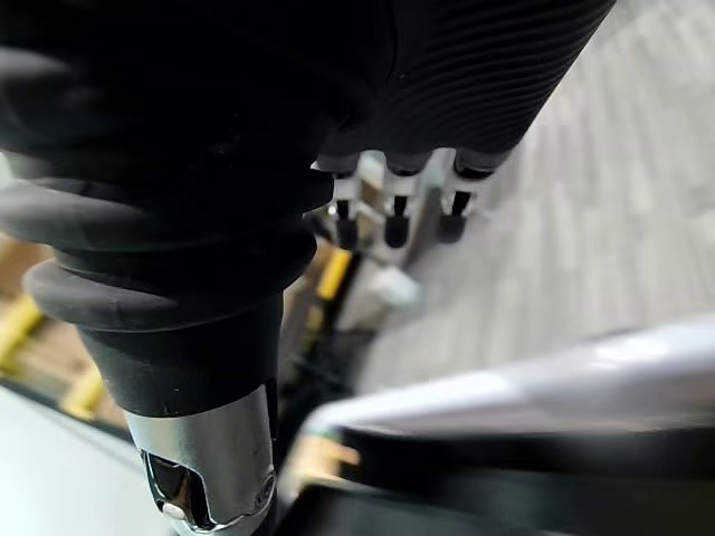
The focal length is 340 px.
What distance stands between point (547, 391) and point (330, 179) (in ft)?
0.346

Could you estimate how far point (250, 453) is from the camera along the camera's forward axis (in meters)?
0.096

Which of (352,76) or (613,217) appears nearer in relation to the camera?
(352,76)

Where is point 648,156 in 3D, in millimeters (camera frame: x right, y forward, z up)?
(678, 752, 282)

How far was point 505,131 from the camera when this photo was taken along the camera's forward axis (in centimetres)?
9.3

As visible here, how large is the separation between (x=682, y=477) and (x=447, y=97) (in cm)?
13.1

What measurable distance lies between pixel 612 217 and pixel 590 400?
84.1cm

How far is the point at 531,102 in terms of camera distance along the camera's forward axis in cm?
8.4

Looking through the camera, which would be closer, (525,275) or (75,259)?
(75,259)

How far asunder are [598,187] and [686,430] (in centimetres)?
91.5

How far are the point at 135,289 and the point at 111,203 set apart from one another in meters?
0.017

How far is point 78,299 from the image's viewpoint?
2.37 inches

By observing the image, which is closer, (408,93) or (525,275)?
(408,93)

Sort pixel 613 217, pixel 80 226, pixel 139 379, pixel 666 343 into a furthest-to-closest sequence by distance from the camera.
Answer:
pixel 613 217
pixel 666 343
pixel 139 379
pixel 80 226

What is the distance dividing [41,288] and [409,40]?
0.082 metres

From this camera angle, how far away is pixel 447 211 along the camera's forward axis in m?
0.153

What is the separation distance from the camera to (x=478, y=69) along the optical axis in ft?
0.233

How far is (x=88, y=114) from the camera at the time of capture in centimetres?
4.3

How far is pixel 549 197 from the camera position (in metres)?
0.939

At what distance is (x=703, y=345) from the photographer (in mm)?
96

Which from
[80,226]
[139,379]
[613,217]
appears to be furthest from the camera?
[613,217]

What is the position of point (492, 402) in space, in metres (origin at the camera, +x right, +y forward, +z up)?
(0.056, 0.131, -0.047)

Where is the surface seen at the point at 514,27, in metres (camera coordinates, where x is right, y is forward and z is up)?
(0.032, 0.065, 0.049)
